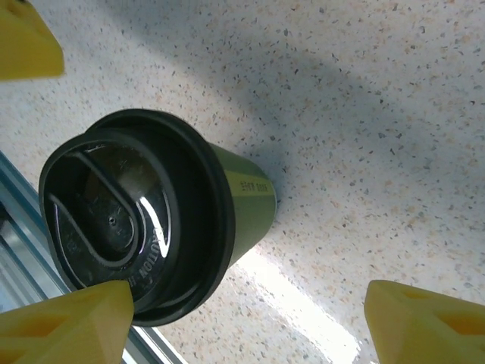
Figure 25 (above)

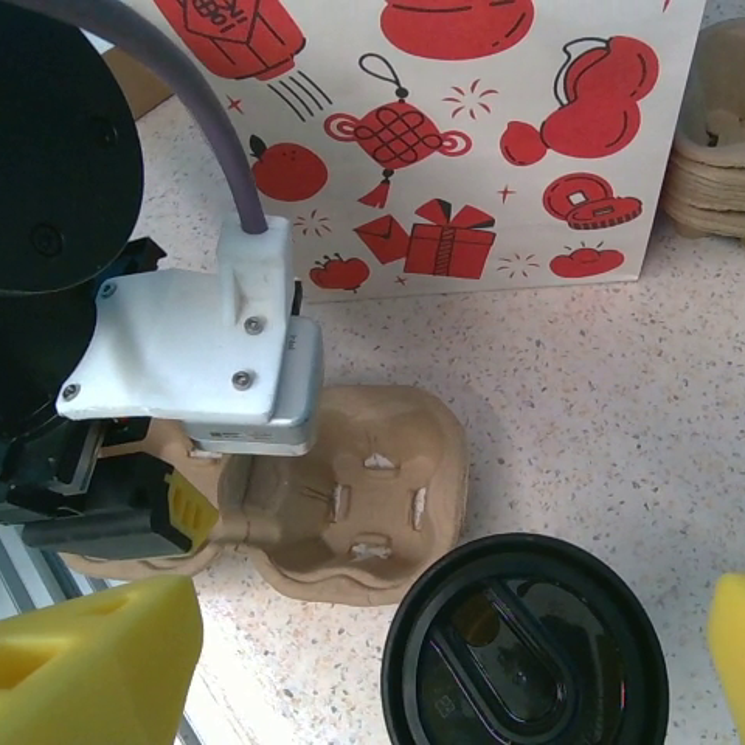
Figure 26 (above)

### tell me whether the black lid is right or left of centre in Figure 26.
Right.

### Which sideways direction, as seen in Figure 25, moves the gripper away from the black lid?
Right.

